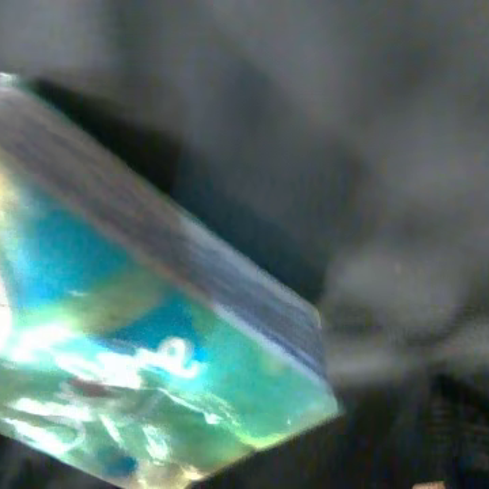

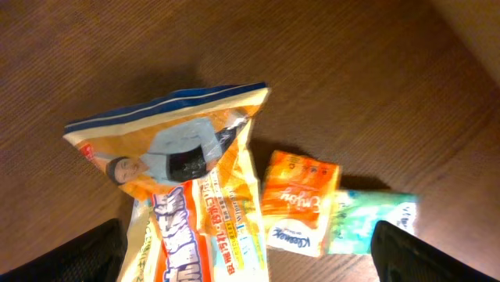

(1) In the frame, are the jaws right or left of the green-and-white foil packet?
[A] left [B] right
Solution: A
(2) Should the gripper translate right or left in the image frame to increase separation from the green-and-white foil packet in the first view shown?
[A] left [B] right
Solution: B
